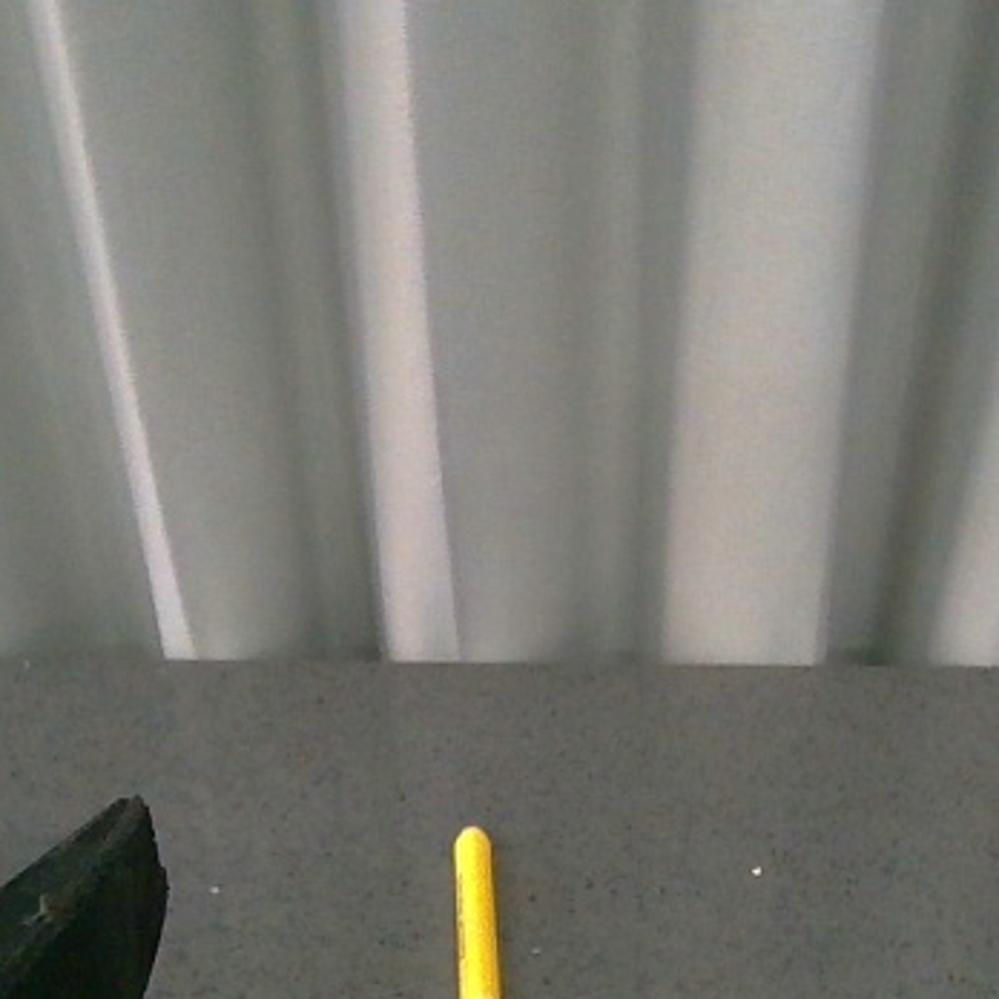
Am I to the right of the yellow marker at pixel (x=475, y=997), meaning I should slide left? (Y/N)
Y
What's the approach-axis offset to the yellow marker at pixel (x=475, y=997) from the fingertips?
8.7 in
